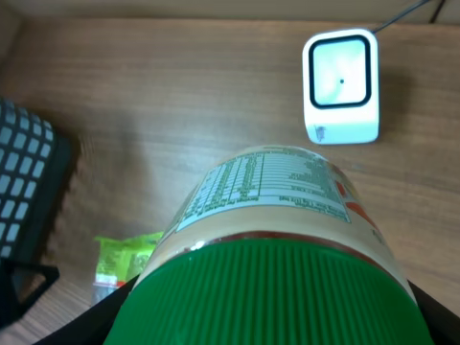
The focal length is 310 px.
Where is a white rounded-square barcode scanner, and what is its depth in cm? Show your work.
Position in the image: (339, 52)
Edge pixels: (339, 31), (342, 143)
Size in pixels = sqrt((342 - 339)**2 + (143 - 31)**2) = 112 px
Real size ~ 13.7 cm
Distance from the camera = focal length * real size / size in pixels = 310 * 13.7 / 112 = 37.9 cm
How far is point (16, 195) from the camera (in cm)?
48.7
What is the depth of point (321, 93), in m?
0.380
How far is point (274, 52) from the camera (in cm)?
49.9
